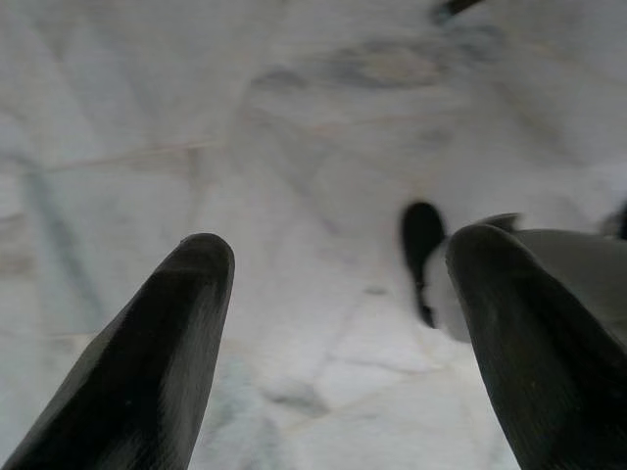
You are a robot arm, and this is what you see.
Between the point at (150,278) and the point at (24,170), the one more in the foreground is the point at (150,278).
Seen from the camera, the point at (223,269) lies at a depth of 9.2 cm.
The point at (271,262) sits 66.1 cm from the camera.
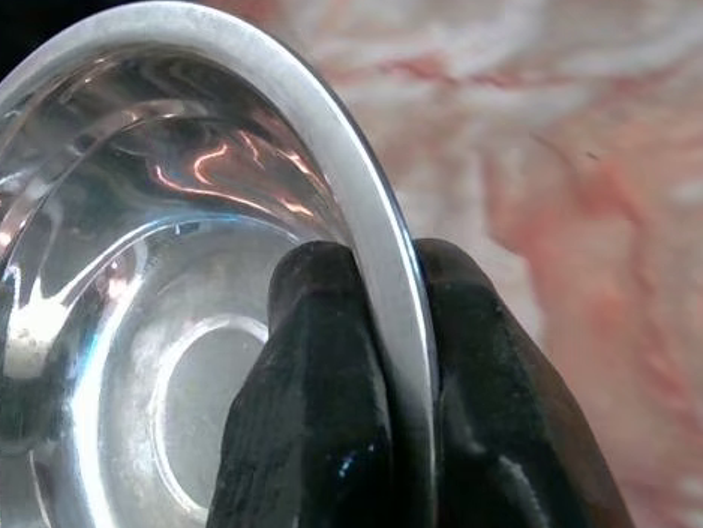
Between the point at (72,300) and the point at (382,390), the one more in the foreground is the point at (382,390).
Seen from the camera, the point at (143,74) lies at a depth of 11.6 cm.
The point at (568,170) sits 26.3 cm from the camera.
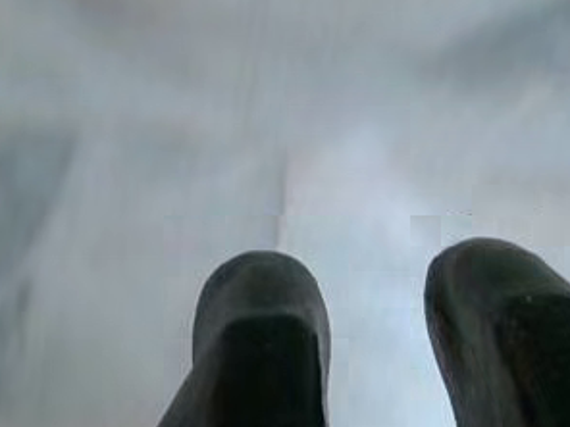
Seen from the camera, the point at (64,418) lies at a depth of 63.2 cm.
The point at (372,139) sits 68.5 cm from the camera.
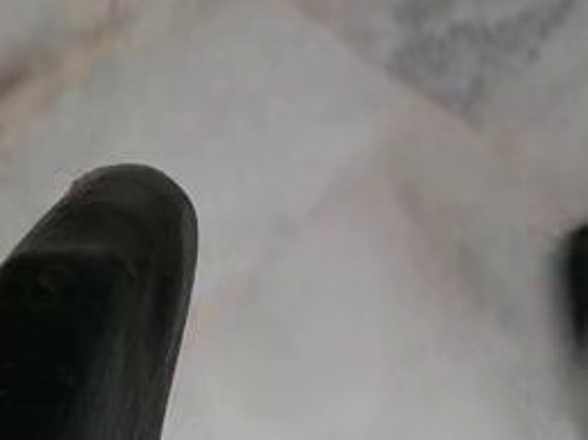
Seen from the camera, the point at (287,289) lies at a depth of 67.4 cm.
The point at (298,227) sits 66.9 cm from the camera.
